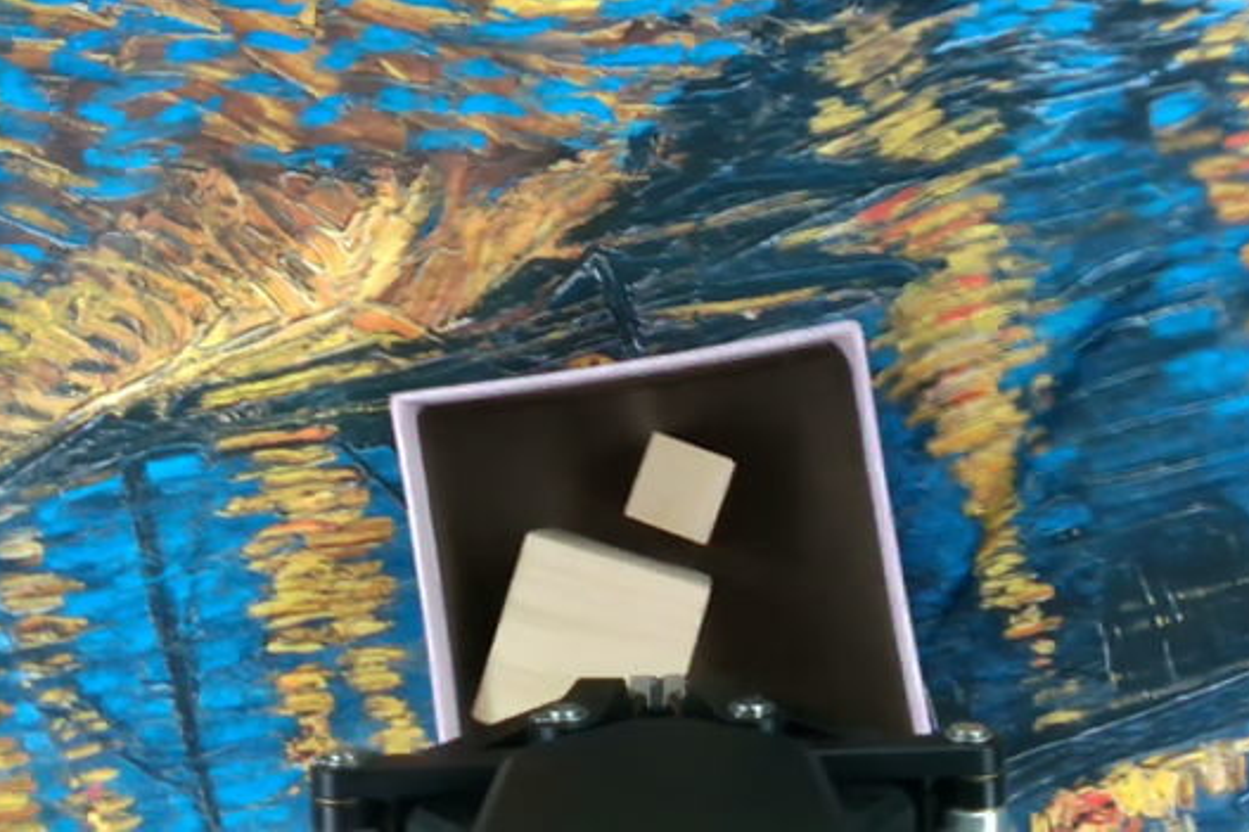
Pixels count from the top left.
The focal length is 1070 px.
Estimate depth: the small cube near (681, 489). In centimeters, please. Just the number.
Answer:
36.7
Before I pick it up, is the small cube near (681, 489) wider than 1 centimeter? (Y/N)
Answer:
Y.
